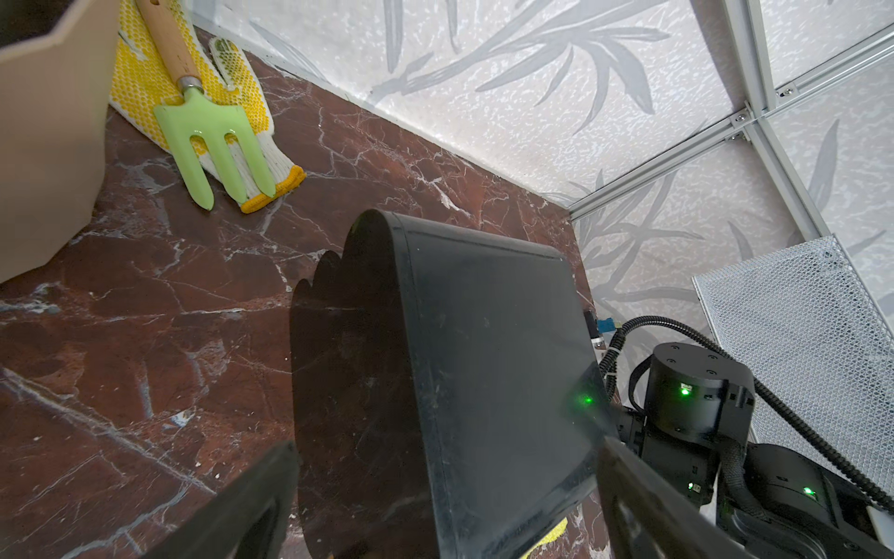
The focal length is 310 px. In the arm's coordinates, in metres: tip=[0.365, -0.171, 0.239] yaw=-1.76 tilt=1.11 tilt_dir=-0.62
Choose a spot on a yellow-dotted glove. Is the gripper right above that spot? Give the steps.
Yellow-dotted glove: at (144, 88)
Going straight down, the gripper lands at: (261, 456)
Gap right in the picture ≈ -0.159 m
Gap up in the picture ≈ 0.259 m
Picture right, in the arm's axes = (cos(yaw), sin(yaw)) = (cos(-1.76), sin(-1.76)) = (-0.188, -0.982)
Picture up, in the arm's axes = (-sin(yaw), cos(yaw)) = (0.982, -0.188)
Move = gap right × picture right + gap up × picture up = -0.159 × (-0.188, -0.982) + 0.259 × (0.982, -0.188) = (0.284, 0.107) m
Goal = tip + move = (0.365, -0.171) + (0.284, 0.107) = (0.649, -0.064) m
Length of the move = √(0.284² + 0.107²) = 0.303 m
Lined up (within 0.02 m)? 0.303 ≥ 0.02, so no
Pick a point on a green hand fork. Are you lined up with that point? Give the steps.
Green hand fork: at (203, 119)
Going straight down, the gripper lands at: (261, 456)
Gap right in the picture ≈ -0.115 m
Gap up in the picture ≈ 0.252 m
Picture right, in the arm's axes = (cos(yaw), sin(yaw)) = (cos(-1.76), sin(-1.76)) = (-0.188, -0.982)
Picture up, in the arm's axes = (-sin(yaw), cos(yaw)) = (0.982, -0.188)
Move = gap right × picture right + gap up × picture up = -0.115 × (-0.188, -0.982) + 0.252 × (0.982, -0.188) = (0.269, 0.066) m
Goal = tip + move = (0.365, -0.171) + (0.269, 0.066) = (0.634, -0.105) m
Length of the move = √(0.269² + 0.066²) = 0.277 m
Lined up (within 0.02 m)? 0.277 ≥ 0.02, so no
